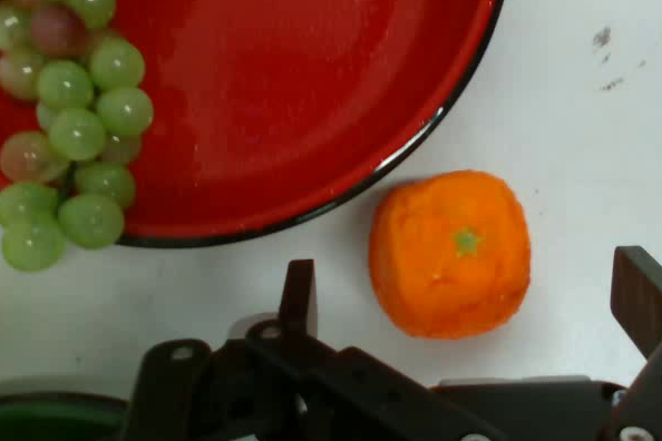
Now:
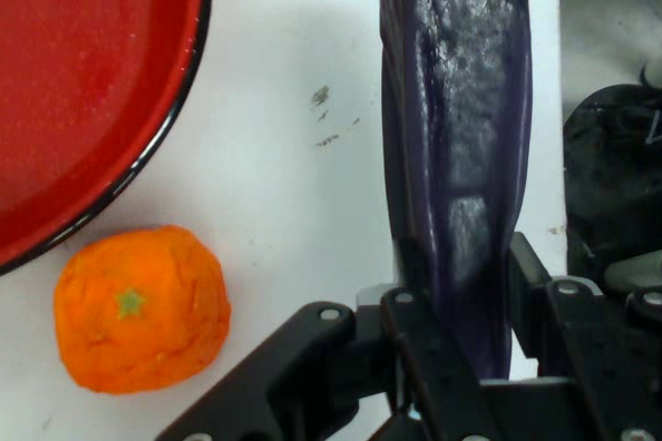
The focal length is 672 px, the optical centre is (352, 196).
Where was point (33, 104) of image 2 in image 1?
[316, 51]
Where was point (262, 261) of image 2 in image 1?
[550, 210]
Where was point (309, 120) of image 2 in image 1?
[591, 64]
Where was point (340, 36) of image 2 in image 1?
out of view
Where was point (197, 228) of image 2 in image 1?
hidden
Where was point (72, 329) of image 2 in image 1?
[411, 267]
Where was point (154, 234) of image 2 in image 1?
[478, 174]
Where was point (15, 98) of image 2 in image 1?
[297, 45]
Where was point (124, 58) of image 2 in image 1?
[403, 2]
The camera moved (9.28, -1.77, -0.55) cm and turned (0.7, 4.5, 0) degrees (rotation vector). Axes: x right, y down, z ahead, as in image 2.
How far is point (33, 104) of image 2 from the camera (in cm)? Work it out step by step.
In image 1: (316, 51)
Lens distortion: small
Without the rotation = (316, 51) rotated by (-0.7, -4.5, 0) degrees = (263, 59)
Parallax in x = 263 − 33 = 230 px
Pixels from centre = 263 − 352 = -89 px
Depth = (focal length × move right − pixels from centre × move ahead) / parallax = (672 × 9.28 − (-89) × (-0.55)) / 230 = (6236.16 − 48.95) / 230 = 6187.21 / 230 = 26.9 cm
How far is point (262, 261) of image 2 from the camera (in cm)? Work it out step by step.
In image 1: (550, 210)
Lens distortion: small
Without the rotation = (550, 210) rotated by (-0.7, -4.5, 0) degrees = (494, 218)
Parallax in x = 494 − 262 = 232 px
Pixels from centre = 494 − 352 = 142 px
Depth = (focal length × move right − pixels from centre × move ahead) / parallax = (672 × 9.28 − 142 × (-0.55)) / 232 = (6236.16 − (-78.1)) / 232 = 6314.26 / 232 = 27.2 cm
